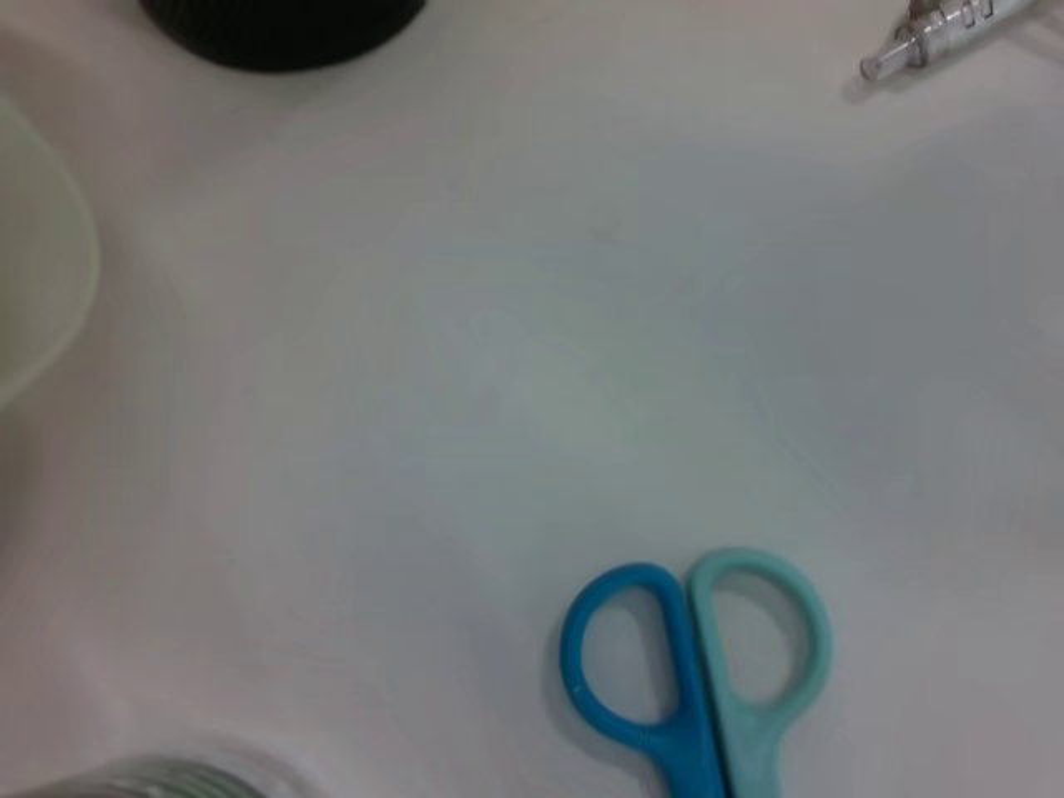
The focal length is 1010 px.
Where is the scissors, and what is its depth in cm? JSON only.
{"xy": [715, 748], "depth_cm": 19.9}
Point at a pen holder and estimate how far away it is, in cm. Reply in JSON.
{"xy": [245, 34], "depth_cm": 22.5}
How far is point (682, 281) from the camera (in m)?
0.23
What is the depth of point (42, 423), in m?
0.22
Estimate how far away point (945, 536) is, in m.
0.21
